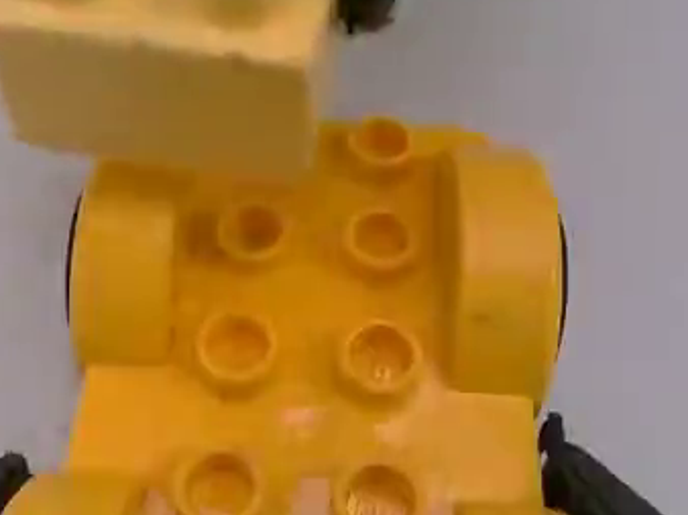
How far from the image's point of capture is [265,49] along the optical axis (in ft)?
0.219

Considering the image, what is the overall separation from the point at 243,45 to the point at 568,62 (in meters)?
0.103

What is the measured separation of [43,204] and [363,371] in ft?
0.220

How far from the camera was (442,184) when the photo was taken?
0.101 meters

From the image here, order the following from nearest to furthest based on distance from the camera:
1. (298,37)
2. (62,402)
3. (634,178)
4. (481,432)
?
(298,37)
(481,432)
(62,402)
(634,178)

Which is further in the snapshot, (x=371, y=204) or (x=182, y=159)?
(x=371, y=204)

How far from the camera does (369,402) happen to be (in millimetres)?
88

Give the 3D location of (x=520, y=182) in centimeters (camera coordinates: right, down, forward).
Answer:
(2.1, -0.9, 9.5)

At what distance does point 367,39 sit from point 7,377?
0.090m

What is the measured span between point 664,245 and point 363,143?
0.181 ft

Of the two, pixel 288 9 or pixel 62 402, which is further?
pixel 62 402

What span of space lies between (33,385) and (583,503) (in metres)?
0.073

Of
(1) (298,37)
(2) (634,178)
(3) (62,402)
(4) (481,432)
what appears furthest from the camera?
(2) (634,178)

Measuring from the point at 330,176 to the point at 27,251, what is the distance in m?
0.052

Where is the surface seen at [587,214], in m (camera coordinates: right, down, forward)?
(0.040, -0.007, 0.133)

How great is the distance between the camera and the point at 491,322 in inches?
3.48

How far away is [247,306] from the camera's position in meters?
0.095

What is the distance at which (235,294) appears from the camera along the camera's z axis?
0.314ft

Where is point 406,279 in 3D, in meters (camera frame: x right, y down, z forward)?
(0.007, 0.003, 0.098)

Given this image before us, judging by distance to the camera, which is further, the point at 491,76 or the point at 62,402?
the point at 491,76

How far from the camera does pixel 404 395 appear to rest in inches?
3.48

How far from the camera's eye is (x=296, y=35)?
2.66 inches

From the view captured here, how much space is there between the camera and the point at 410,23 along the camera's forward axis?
157 mm
